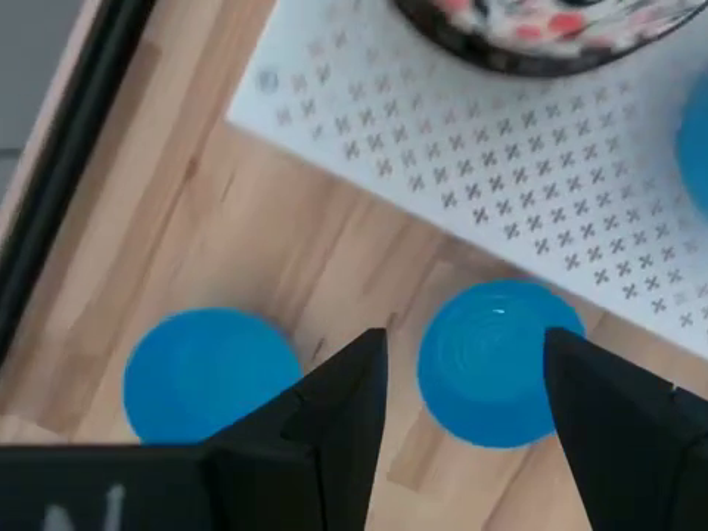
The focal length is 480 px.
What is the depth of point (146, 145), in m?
0.33
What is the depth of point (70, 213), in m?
0.34
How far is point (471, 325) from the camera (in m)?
0.36
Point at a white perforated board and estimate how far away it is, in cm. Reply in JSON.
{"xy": [528, 161], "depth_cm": 21.7}
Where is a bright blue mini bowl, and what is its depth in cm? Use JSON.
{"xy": [213, 362], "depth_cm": 35.1}
